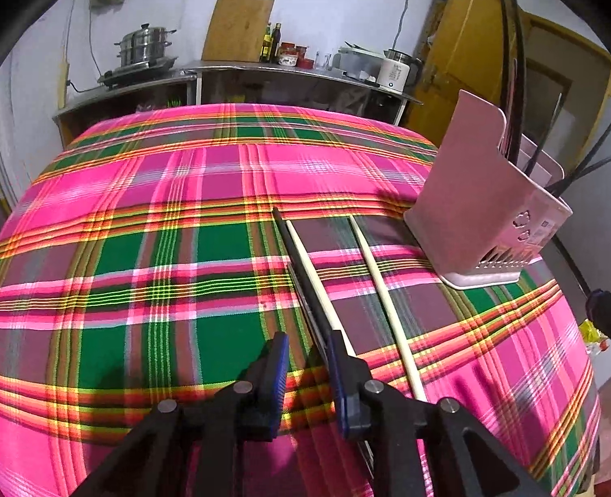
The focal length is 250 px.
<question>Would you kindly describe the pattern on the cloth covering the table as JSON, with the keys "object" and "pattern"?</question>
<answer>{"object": "tablecloth", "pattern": "plaid"}</answer>
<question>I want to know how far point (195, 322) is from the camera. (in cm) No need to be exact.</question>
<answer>approx. 12 cm</answer>
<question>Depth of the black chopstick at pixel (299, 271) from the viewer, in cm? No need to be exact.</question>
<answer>approx. 16 cm</answer>
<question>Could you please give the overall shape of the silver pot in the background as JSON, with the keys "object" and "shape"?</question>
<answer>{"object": "silver pot", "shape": "cylindrical"}</answer>
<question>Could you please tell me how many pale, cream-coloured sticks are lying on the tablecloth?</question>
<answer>Two sticks</answer>
